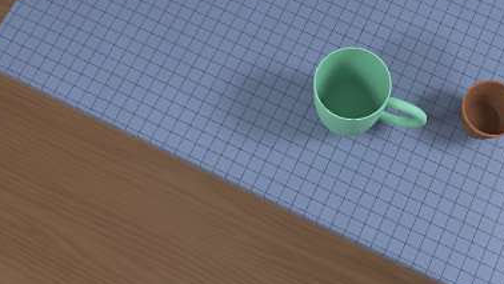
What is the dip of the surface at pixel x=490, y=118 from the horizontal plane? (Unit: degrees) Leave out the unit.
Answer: 1
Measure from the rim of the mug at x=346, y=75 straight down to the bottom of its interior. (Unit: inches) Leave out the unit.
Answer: 3.0
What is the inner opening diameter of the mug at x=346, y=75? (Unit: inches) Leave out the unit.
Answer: 2.7
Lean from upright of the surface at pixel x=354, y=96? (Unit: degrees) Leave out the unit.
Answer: 90
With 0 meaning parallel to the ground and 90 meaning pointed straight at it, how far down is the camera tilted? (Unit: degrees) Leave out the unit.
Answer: 74
